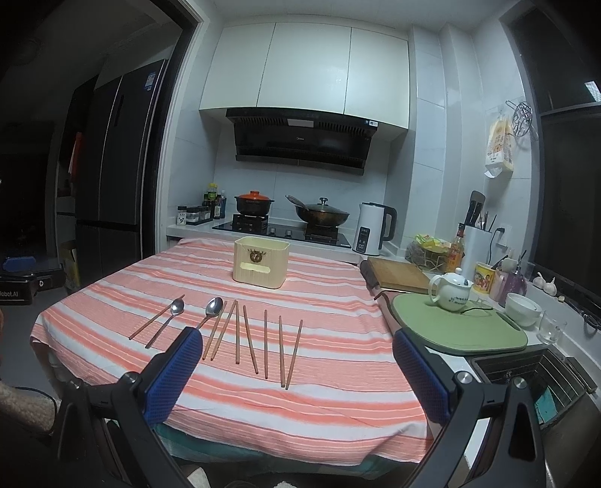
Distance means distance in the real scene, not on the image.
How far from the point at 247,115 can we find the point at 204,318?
1.172m

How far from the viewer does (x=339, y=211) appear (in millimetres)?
1265

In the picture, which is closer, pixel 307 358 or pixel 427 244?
pixel 307 358

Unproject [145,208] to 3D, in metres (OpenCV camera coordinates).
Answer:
(-0.812, -0.277, 1.033)

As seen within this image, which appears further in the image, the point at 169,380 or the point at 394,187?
the point at 394,187

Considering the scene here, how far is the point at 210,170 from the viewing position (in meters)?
1.515

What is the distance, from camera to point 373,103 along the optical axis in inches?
40.80

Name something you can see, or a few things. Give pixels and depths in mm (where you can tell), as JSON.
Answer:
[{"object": "spoons", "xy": [177, 308], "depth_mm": 482}, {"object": "green mat", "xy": [458, 327], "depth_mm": 420}, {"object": "sink", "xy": [533, 372]}]

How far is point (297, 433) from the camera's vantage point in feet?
0.800

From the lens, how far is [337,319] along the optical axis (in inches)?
22.41

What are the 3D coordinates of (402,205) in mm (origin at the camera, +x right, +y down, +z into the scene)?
(584, -299, 1153)

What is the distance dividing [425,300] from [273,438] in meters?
0.515

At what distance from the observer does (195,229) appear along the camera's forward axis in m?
1.157

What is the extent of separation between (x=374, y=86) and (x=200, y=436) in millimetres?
1579

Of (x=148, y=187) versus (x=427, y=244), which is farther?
(x=148, y=187)

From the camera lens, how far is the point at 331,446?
0.225 meters

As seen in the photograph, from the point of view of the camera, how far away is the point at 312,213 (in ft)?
4.022

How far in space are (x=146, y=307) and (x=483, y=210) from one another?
4.443ft
